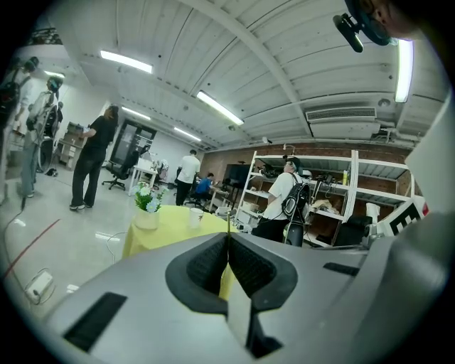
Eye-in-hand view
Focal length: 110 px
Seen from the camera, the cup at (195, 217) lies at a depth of 0.5 m.
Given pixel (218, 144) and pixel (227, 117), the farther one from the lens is pixel (218, 144).
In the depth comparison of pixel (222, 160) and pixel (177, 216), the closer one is pixel (177, 216).
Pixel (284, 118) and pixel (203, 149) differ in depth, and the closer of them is pixel (284, 118).
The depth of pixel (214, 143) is 5.7 m.
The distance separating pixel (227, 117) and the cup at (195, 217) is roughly 3.6 m.
